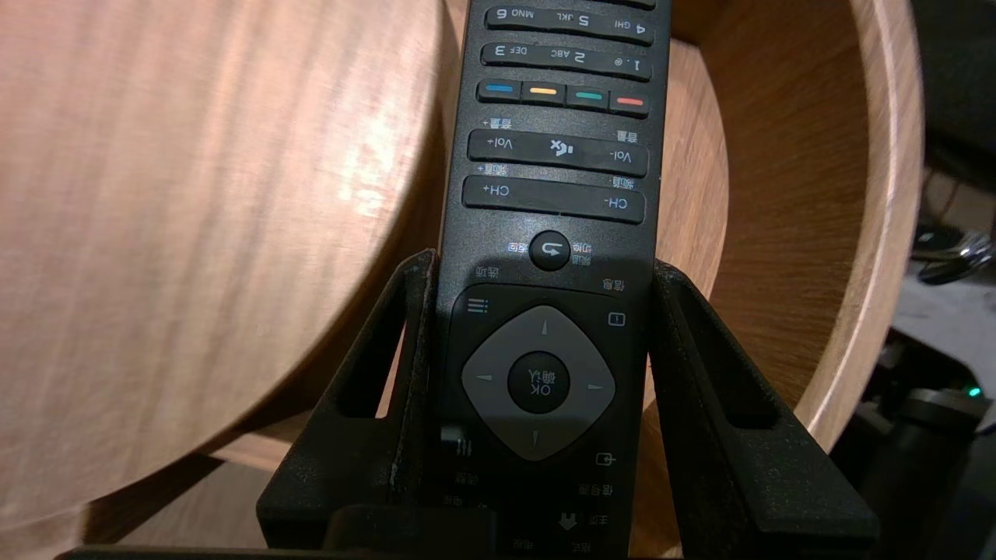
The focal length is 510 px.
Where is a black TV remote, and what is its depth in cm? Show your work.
Location: (558, 142)
Edge pixels: (440, 265), (650, 282)
Apparent size = √((650 - 440)² + (282 - 265)²) = 211 px
Real size ≈ 3.9 cm
Depth = focal length × real size / apparent size = 510 × 3.9 / 211 = 9.4 cm
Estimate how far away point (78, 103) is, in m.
0.182
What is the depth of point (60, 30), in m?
0.181
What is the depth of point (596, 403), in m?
0.086
